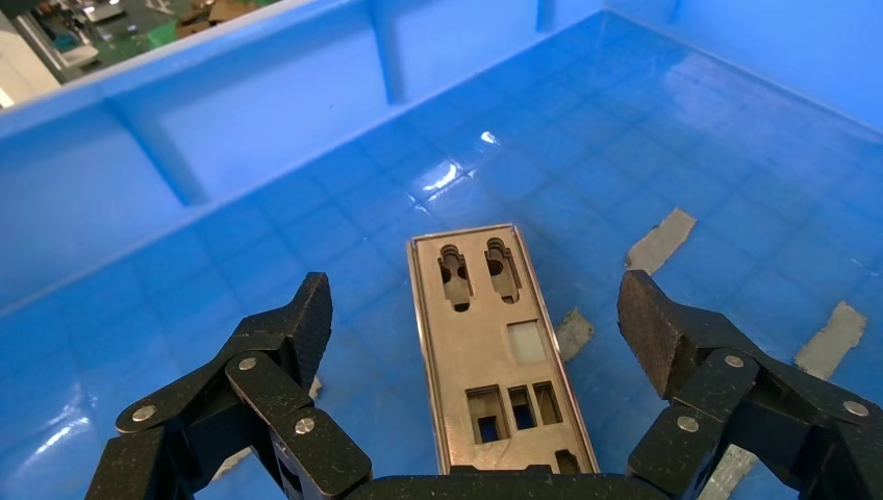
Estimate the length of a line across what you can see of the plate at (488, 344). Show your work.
Physical size: about 4.6 cm
Edge pixels: (425, 366), (557, 346)
Size in pixels = sqrt((557 - 425)^2 + (366 - 346)^2) = 134 px
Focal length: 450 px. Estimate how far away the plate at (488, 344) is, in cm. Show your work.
Distance = focal length * physical size / size in pixels = 450 * 4.6 / 134 = 15.4 cm
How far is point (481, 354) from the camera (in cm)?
15.4
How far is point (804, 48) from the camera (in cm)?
24.6
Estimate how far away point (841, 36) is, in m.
0.23
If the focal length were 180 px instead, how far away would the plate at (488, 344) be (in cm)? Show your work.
Distance = focal length * physical size / size in pixels = 180 * 4.6 / 134 = 6.2 cm
